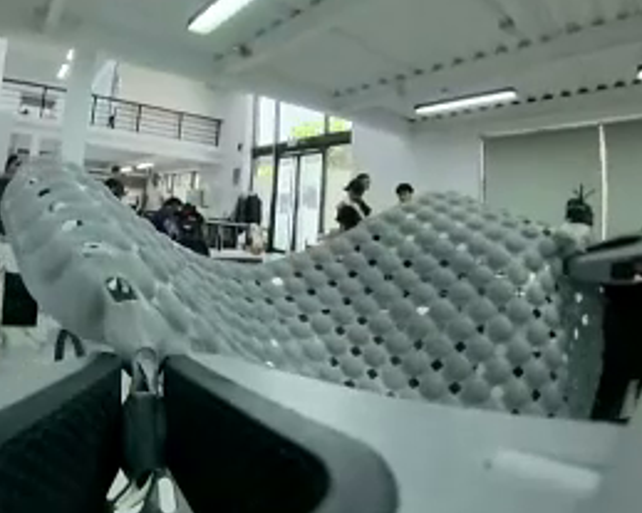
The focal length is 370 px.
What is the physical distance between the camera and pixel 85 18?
2361 mm

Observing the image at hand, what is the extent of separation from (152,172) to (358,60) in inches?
114.26

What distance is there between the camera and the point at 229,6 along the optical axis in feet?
6.740

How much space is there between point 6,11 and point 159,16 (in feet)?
4.529

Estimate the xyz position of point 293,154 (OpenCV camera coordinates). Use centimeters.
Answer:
(-32.0, -136.9, 514.1)

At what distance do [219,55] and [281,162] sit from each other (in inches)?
75.62

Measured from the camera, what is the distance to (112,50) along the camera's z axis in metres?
2.664

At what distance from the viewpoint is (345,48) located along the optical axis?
3440 mm

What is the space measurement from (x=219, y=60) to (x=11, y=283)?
3.009 meters

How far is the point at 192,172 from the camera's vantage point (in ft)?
15.720

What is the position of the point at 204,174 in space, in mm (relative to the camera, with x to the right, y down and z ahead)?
(-1513, -1090, 4848)

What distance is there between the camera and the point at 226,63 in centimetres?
345.5

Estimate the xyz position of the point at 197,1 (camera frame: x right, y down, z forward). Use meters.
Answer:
(-0.805, -1.984, 2.397)

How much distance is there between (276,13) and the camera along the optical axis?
272.0 cm

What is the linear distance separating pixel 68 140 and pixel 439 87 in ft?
12.868

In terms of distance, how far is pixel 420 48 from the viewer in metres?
3.453

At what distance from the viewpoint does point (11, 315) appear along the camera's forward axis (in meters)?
2.102
